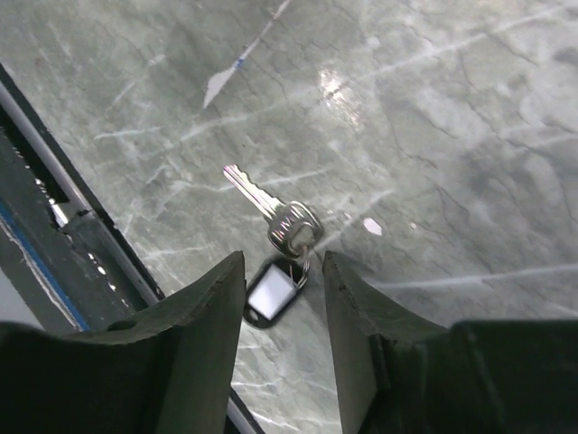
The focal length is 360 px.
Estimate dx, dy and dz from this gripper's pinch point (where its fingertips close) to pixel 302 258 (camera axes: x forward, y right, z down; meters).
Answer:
(0.008, 0.008, 0.001)

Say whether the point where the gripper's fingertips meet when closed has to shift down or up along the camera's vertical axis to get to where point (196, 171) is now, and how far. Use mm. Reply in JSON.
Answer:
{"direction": "up", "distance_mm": 39}

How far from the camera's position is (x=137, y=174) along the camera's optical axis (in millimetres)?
190

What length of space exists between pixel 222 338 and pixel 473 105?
4.15 inches

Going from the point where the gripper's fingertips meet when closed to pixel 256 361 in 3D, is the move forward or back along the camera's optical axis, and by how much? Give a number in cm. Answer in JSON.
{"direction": "forward", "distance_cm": 4.3}

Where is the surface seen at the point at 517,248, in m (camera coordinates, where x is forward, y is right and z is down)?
(0.117, 0.074, 0.011)

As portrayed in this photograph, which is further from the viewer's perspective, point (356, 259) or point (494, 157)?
point (356, 259)

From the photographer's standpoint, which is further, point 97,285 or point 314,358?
point 97,285

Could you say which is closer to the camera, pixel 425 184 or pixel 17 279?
pixel 425 184

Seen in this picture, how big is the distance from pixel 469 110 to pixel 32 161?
0.262 meters

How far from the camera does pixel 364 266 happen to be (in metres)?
0.145

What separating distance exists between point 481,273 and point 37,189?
26.8 cm

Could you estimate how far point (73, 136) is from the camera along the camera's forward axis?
205mm

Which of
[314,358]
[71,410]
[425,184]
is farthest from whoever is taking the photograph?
[314,358]

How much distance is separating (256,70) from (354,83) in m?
0.041

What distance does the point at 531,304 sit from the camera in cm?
12.0

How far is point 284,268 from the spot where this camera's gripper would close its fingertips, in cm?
1.5

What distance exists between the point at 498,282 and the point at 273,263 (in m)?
0.092

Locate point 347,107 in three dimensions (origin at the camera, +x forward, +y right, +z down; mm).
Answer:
(128, 19, -39)

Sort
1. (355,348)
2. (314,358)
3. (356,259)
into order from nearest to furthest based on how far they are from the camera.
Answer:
(355,348) → (356,259) → (314,358)

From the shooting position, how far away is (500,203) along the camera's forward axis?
0.115 m

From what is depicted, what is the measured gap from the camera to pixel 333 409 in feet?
0.582

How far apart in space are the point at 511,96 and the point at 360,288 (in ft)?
0.239

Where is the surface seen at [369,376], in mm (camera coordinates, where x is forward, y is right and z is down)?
(59, 12, 27)

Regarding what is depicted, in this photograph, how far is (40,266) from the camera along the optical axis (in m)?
0.263

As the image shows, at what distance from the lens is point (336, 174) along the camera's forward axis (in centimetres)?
13.8

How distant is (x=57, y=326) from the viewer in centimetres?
28.0
